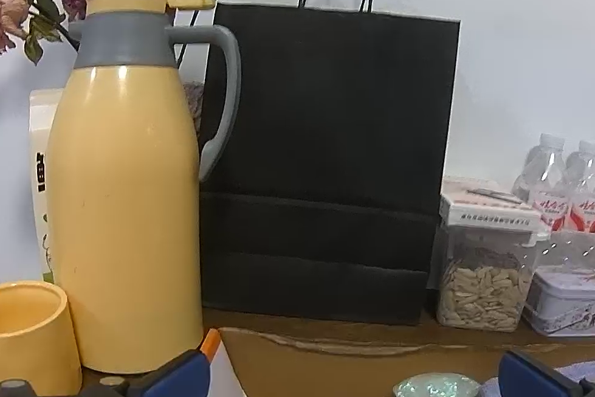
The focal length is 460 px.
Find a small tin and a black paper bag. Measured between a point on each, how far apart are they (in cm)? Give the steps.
Small tin: at (571, 304), depth ≈ 48.3 cm
Black paper bag: at (328, 164), depth ≈ 45.5 cm
Difference in the image plane ≈ 31.7 cm
Depth difference = 48.3 - 45.5 = 2.8 cm
Straight-line distance = sqrt(difference in the image plane^2 + depth difference^2) = sqrt(31.7^2 + 2.8^2) = 31.8 cm
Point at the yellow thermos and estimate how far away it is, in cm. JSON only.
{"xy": [127, 200], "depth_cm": 30.9}
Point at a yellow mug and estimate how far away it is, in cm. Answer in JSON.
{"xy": [15, 334], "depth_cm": 24.1}
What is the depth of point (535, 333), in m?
0.499
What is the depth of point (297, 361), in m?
0.314
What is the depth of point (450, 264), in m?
0.481
